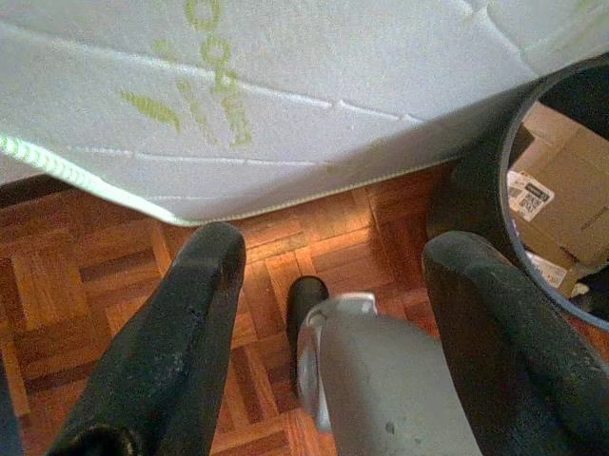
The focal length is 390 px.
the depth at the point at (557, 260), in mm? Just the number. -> 525
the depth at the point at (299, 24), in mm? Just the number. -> 172
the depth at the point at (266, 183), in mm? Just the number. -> 437
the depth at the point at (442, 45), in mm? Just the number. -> 232
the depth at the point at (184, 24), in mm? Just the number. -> 153
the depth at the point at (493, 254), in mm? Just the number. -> 86
